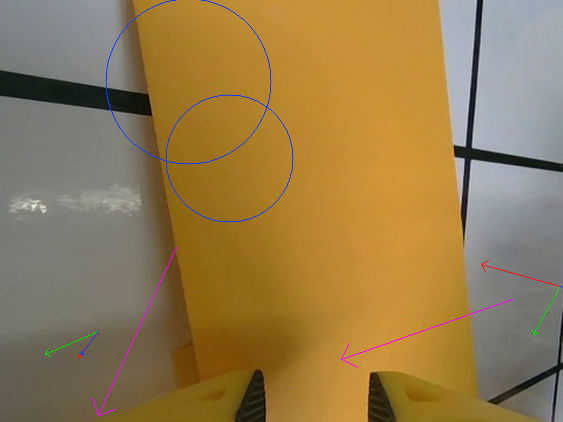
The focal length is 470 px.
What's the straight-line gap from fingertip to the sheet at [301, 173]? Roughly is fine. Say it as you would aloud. Fifty-one millimetres
